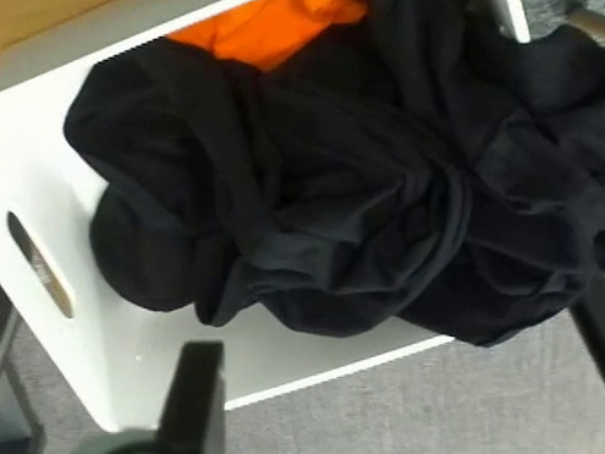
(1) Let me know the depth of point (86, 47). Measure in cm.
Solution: 55.2 centimeters
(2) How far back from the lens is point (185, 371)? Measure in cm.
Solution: 14.5 centimeters
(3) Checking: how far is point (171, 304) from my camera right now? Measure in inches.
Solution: 28.0 inches
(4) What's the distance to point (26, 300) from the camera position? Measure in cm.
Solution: 65.1 centimeters
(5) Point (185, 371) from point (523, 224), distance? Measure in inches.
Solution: 18.1 inches
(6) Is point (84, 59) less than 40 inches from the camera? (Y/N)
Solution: Y
